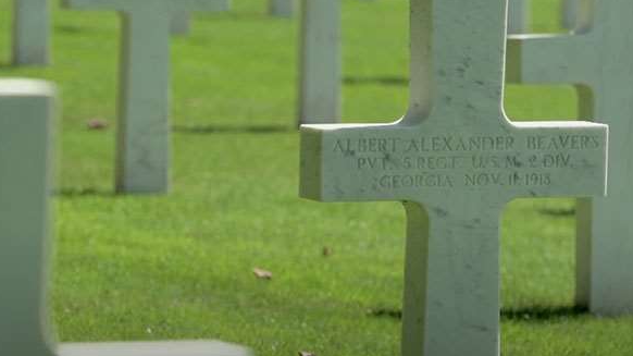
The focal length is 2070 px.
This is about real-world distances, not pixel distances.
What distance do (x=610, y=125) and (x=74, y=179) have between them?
4951 mm

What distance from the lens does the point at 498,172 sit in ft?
21.9

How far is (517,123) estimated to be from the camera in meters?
6.77

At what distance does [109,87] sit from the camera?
57.3ft

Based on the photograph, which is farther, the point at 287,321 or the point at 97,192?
the point at 97,192

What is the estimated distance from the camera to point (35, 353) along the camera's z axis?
4880 mm

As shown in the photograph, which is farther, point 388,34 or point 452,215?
point 388,34

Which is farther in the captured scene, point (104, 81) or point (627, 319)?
point (104, 81)

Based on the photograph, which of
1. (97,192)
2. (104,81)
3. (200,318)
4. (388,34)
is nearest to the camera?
(200,318)

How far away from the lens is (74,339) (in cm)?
804

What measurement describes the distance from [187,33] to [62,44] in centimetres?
191

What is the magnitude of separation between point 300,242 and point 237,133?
4.73 meters

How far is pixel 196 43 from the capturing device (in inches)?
839

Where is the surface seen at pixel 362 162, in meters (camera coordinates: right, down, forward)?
(0.14, -0.05, 6.49)

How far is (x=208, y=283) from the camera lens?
31.3 feet

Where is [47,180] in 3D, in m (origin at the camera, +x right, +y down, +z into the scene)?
(-0.62, 0.01, 4.75)

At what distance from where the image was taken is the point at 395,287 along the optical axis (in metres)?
9.73

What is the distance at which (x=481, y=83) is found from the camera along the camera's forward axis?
21.8 feet

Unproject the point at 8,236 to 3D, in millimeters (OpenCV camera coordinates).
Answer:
(-711, 135, 4765)

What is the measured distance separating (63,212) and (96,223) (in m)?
0.36

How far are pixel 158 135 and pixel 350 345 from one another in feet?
15.8

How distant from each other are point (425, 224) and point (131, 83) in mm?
6395

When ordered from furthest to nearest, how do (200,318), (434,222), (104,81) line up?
1. (104,81)
2. (200,318)
3. (434,222)
